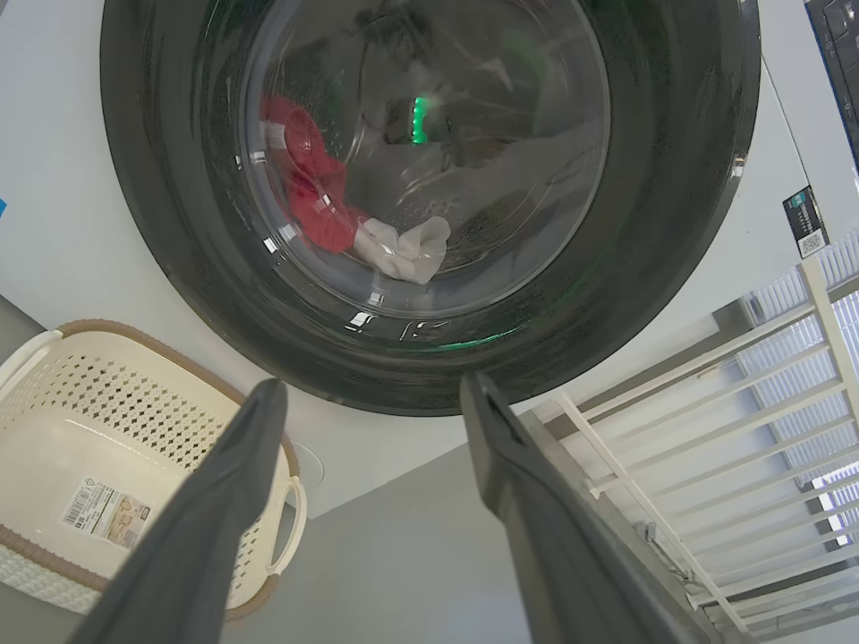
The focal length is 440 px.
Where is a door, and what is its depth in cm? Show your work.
Pixel: (173, 224)
Edge pixels: (130, 208), (727, 208)
Size in the image = 727 - 130 = 597 px
Real size ≈ 44.5 cm
Distance from the camera = focal length · real size / size in the image = 440 · 44.5 / 597 = 32.8 cm
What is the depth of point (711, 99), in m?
0.275
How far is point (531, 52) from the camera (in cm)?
32.4
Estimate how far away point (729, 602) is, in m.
1.560
